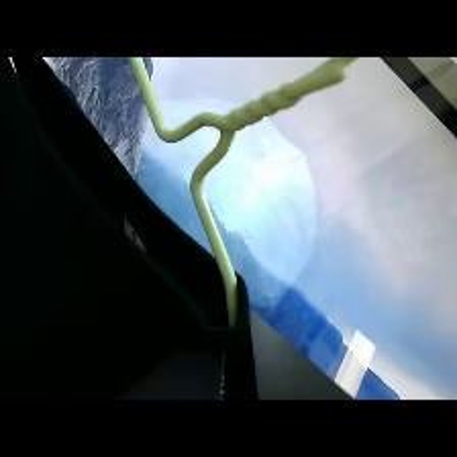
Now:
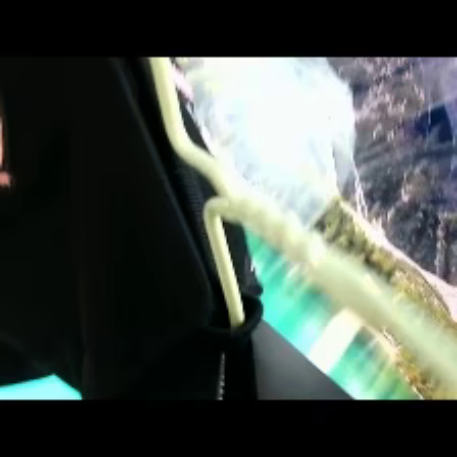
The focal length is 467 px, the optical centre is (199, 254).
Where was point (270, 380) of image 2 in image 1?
on the gripper
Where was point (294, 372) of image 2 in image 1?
on the gripper
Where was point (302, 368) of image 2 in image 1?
on the gripper
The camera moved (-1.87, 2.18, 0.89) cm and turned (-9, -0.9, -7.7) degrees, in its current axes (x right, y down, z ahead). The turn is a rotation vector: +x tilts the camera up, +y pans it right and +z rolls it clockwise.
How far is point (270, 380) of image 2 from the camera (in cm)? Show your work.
Same point in image 1: it moves with the camera, so can't triangulate
Depth by eye ≈ 11.3 cm
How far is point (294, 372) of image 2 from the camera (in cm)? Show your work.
Same point in image 1: it moves with the camera, so can't triangulate
Depth by eye ≈ 11.6 cm
